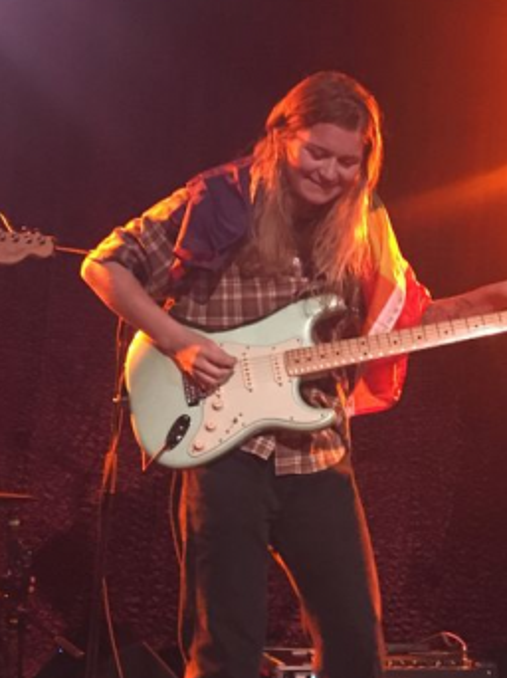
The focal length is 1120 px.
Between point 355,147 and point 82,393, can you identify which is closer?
point 355,147

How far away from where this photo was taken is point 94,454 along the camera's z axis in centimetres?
451

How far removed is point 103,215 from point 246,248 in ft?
6.80

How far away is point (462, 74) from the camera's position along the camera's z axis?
5.24 metres

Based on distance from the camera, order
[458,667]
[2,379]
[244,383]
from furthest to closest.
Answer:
[2,379], [458,667], [244,383]

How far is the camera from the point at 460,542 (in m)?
4.94

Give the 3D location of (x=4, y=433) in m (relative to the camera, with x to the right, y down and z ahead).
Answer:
(-0.96, 0.36, 4.42)

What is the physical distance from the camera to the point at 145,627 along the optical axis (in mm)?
4471

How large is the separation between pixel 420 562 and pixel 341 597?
240 cm

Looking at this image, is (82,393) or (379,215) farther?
(82,393)

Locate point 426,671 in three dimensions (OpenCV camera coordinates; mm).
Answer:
(566, 1083, 3639)

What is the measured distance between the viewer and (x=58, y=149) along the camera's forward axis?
459 cm

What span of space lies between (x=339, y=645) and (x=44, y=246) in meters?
1.39

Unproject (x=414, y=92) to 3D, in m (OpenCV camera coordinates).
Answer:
(0.74, -1.13, 5.13)

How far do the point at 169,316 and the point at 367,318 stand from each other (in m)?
0.51

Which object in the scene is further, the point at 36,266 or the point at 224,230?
the point at 36,266

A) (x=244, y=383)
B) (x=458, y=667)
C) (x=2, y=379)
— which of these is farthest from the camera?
(x=2, y=379)

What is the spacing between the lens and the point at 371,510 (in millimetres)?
4802

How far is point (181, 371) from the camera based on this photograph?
8.51ft

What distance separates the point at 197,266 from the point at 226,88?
2.40 metres

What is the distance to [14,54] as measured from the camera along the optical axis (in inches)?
180

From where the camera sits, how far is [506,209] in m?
5.22

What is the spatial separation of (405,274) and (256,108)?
2.21 metres
